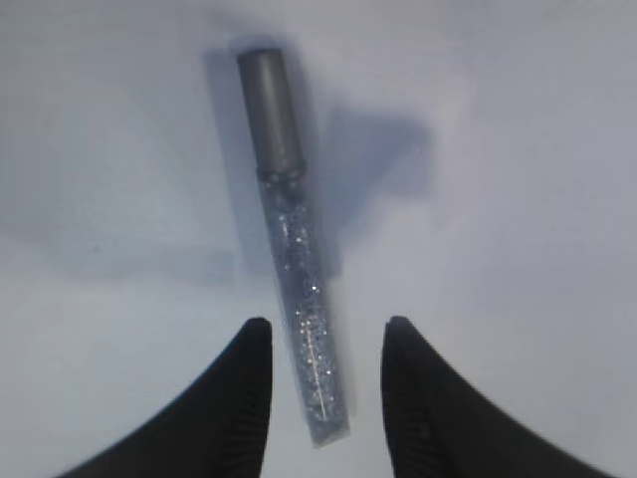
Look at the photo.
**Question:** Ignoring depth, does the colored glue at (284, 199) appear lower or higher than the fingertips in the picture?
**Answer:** higher

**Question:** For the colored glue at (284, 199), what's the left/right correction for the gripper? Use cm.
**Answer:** 1.2 cm left

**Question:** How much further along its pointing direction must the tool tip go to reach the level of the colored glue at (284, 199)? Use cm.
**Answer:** 2.8 cm

